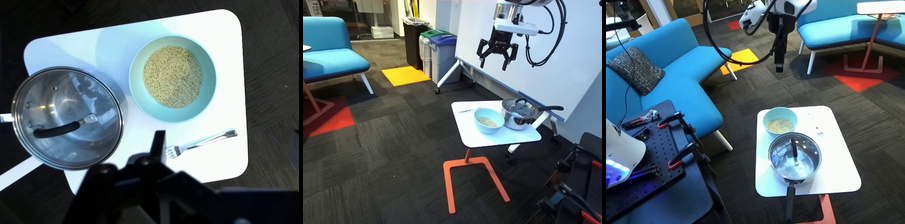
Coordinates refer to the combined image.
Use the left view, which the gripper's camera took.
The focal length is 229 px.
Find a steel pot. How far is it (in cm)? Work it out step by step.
Position in the image: (68, 149)
Opposite edges: (13, 120), (122, 116)
Size in pixels = sqrt((122 - 13)^2 + (120 - 116)^2) = 109 px
Physical size ≈ 16.8 cm
Depth = focal length * physical size / size in pixels = 229 * 16.8 / 109 = 35.3 cm
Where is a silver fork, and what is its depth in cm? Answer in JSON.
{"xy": [208, 142], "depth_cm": 48.9}
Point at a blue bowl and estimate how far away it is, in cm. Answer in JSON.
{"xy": [174, 115], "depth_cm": 41.8}
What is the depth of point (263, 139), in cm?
124.5
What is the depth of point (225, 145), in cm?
49.8
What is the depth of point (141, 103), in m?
0.400
